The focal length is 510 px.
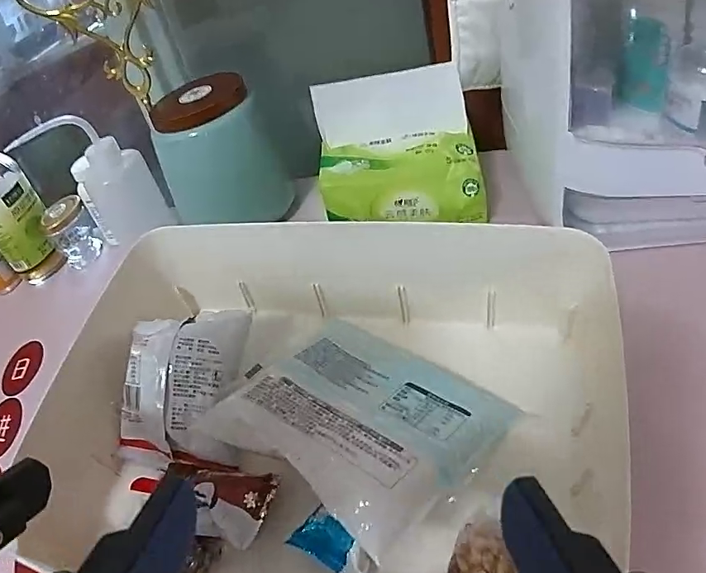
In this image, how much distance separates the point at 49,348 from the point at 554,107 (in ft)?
1.523

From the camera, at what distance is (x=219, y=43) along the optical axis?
0.438 meters

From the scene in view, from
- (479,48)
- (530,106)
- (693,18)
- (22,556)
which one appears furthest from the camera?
(479,48)

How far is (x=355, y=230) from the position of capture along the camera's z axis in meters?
0.306

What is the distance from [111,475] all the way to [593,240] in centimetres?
33.7

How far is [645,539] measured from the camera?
0.718ft

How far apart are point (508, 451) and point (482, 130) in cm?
31.0

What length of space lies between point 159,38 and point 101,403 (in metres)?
0.346

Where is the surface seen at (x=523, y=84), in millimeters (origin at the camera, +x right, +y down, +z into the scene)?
(124, -151, 336)

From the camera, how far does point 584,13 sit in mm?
235

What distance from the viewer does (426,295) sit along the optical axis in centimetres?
33.1

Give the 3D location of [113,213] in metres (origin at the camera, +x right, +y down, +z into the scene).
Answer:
(-0.222, -0.073, 0.432)

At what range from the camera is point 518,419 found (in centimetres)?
28.2

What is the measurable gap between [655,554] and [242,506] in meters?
0.236

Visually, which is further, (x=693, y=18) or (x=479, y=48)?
(x=479, y=48)

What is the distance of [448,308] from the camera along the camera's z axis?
1.097 ft

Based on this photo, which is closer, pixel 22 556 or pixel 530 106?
pixel 22 556

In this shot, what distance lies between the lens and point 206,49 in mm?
442

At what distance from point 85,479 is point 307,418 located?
0.527ft

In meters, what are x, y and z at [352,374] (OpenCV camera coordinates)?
(0.000, 0.051, 0.291)

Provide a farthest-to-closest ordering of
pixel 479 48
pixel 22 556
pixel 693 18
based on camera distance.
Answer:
pixel 479 48, pixel 693 18, pixel 22 556

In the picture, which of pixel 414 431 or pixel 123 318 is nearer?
pixel 414 431

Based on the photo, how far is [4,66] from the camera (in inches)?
16.16
